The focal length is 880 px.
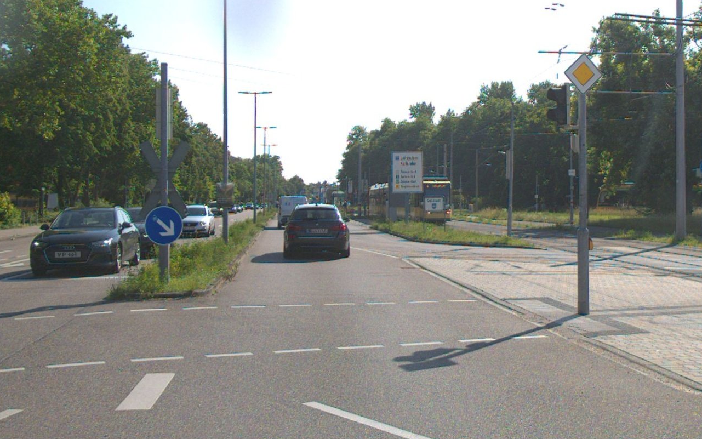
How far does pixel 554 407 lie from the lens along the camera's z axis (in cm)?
646

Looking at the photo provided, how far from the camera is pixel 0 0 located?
44.4m

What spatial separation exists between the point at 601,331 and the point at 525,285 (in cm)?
603

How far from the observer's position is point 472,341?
9631 millimetres

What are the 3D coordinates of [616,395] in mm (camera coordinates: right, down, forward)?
(2078, 1316, 6856)

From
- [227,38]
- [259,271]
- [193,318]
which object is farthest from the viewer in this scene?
[227,38]

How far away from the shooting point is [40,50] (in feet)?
172

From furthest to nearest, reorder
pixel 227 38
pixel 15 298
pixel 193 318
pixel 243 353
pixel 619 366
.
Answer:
pixel 227 38 → pixel 15 298 → pixel 193 318 → pixel 243 353 → pixel 619 366

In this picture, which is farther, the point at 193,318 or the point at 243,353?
the point at 193,318

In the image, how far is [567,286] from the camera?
1640 centimetres

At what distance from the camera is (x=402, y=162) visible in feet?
176

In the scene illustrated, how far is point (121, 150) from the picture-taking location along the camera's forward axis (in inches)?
3206

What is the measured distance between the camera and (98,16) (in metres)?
53.8

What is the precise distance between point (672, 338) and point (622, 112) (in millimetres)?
52782

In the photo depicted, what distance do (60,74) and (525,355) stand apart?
4770cm

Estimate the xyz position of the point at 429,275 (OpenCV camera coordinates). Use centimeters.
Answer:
(168, 114, 1891)

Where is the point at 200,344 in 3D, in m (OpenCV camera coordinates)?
(-1.57, 1.25, 9.48)

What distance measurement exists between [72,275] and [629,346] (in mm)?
13320

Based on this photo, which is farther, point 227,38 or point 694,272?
point 227,38

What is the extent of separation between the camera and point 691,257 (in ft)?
84.2

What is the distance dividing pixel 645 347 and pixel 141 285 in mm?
7902

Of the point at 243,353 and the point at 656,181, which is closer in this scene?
the point at 243,353

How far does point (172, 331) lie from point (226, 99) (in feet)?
66.6
